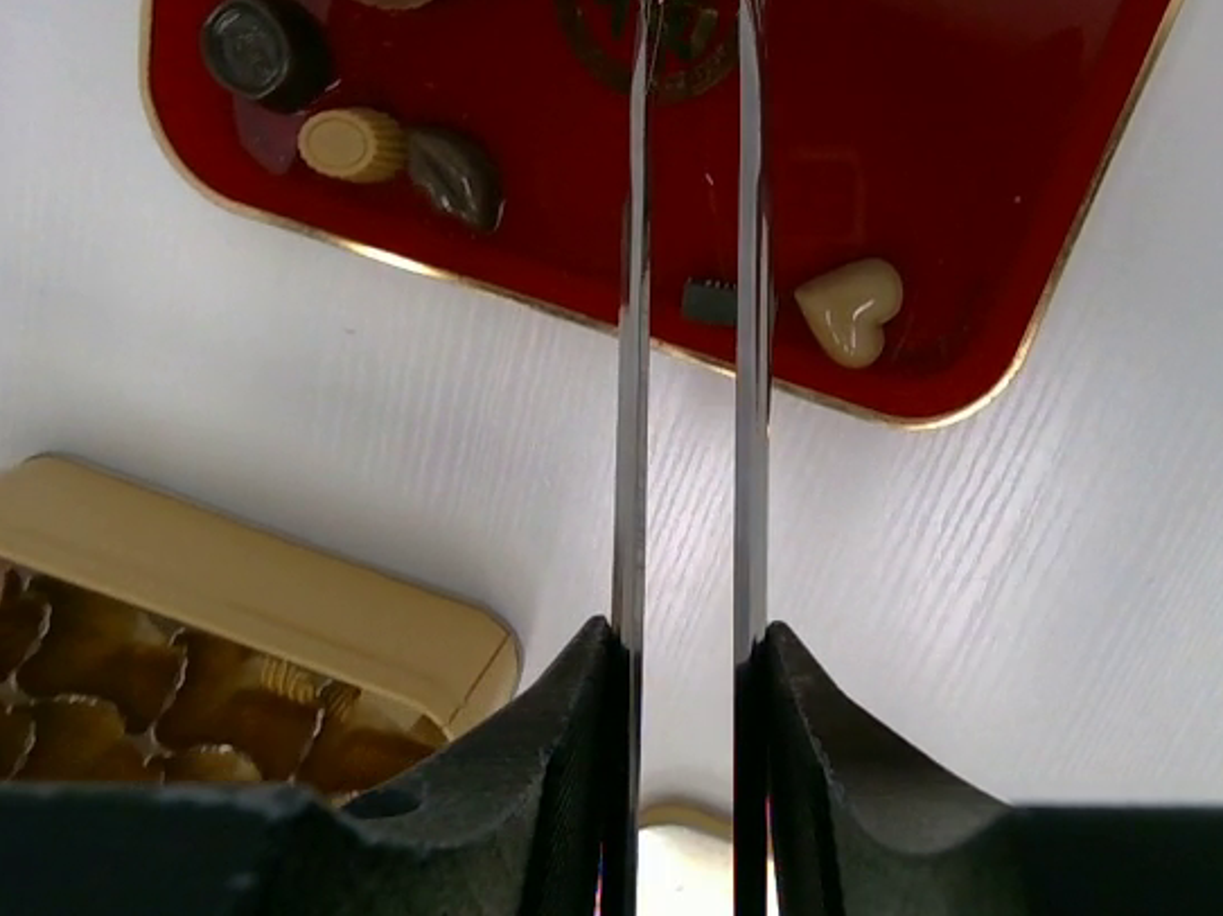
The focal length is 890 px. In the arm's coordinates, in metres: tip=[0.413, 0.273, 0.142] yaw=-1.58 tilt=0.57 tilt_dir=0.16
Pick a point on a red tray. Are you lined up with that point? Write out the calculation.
Red tray: at (996, 122)
Going straight down, the gripper lands at: (738, 464)
Error right in the image: about 0.064 m
Error up in the image: about 0.094 m
Image right, in the arm's axes = (cos(yaw), sin(yaw)) = (cos(-1.58), sin(-1.58)) = (-0.009, -1.000)
Image up, in the arm's axes = (-sin(yaw), cos(yaw)) = (1.000, -0.009)
Move = error right * image right + error up * image up = 0.064 * (-0.009, -1.000) + 0.094 * (1.000, -0.009) = (0.093, -0.065) m
Target = tip + move = (0.413, 0.273) + (0.093, -0.065) = (0.506, 0.208) m
Length of the move = sqrt(0.093^2 + (-0.065)^2) = 0.113 m
Lined up (within 0.02 m)? 0.113 >= 0.02, so no
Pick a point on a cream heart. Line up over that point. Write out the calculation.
Cream heart: at (849, 307)
Going straight down, the gripper lands at: (738, 464)
Error right in the image: about 0.029 m
Error up in the image: about 0.047 m
Image right, in the arm's axes = (cos(yaw), sin(yaw)) = (cos(-1.58), sin(-1.58)) = (-0.009, -1.000)
Image up, in the arm's axes = (-sin(yaw), cos(yaw)) = (1.000, -0.009)
Move = error right * image right + error up * image up = 0.029 * (-0.009, -1.000) + 0.047 * (1.000, -0.009) = (0.047, -0.029) m
Target = tip + move = (0.413, 0.273) + (0.047, -0.029) = (0.460, 0.244) m
Length of the move = sqrt(0.047^2 + (-0.029)^2) = 0.055 m
Lined up before moving (within 0.02 m)? 0.055 >= 0.02, so no
